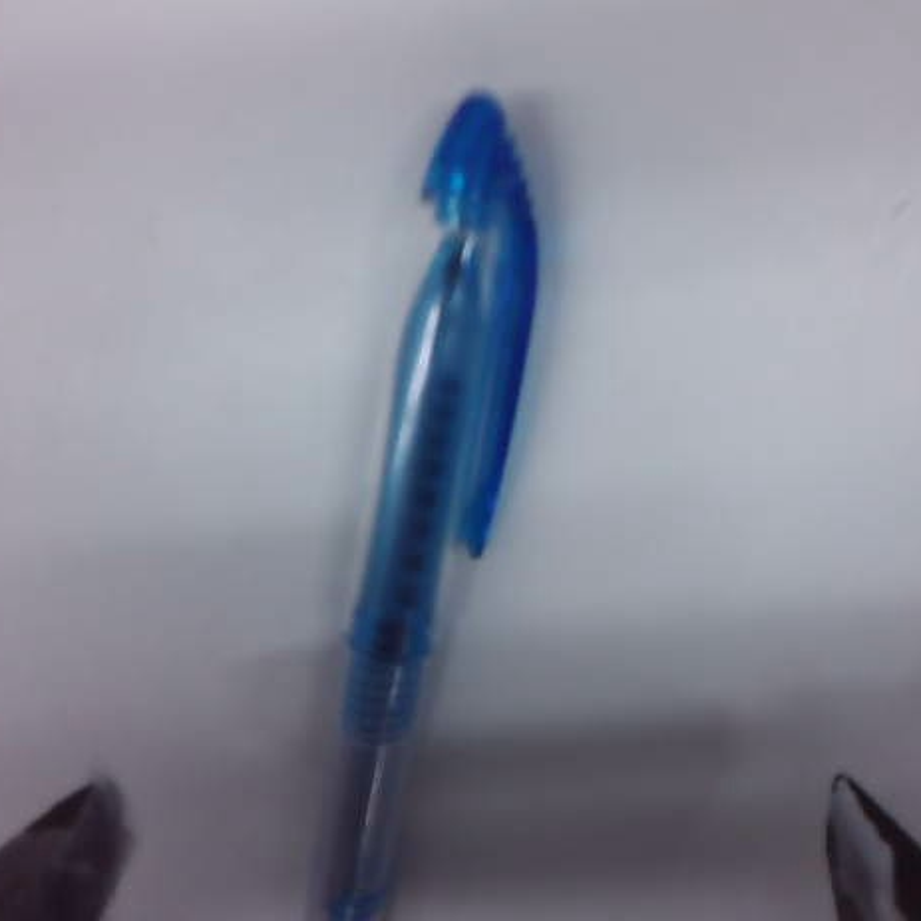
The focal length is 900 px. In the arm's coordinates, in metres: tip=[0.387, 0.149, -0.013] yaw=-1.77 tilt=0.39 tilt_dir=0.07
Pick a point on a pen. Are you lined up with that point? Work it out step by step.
Pen: at (406, 623)
Spot straight below the gripper: (524, 656)
Error right in the picture ~ -0.015 m
Error up in the picture ~ 0.007 m
Picture right, in the arm's axes = (cos(yaw), sin(yaw)) = (cos(-1.77), sin(-1.77)) = (-0.198, -0.980)
Picture up, in the arm's axes = (-sin(yaw), cos(yaw)) = (0.980, -0.198)
Move = error right * picture right + error up * picture up = -0.015 * (-0.198, -0.980) + 0.007 * (0.980, -0.198) = (0.010, 0.013) m
New position = tip + move = (0.387, 0.149) + (0.010, 0.013) = (0.397, 0.162) m
Distance to move = sqrt(0.010**2 + 0.013**2) = 0.016 m
Lined up (within 0.02 m)? 0.016 < 0.02, so yes
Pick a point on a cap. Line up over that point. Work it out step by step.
Cap: at (474, 305)
Spot straight below the gripper: (524, 656)
Error right in the picture ~ -0.005 m
Error up in the picture ~ 0.050 m
Picture right, in the arm's axes = (cos(yaw), sin(yaw)) = (cos(-1.77), sin(-1.77)) = (-0.198, -0.980)
Picture up, in the arm's axes = (-sin(yaw), cos(yaw)) = (0.980, -0.198)
Move = error right * picture right + error up * picture up = -0.005 * (-0.198, -0.980) + 0.050 * (0.980, -0.198) = (0.050, -0.005) m
New position = tip + move = (0.387, 0.149) + (0.050, -0.005) = (0.437, 0.144) m
Distance to move = sqrt(0.050**2 + (-0.005)**2) = 0.050 m
Lined up before the move (within 0.02 m)? 0.050 >= 0.02, so no
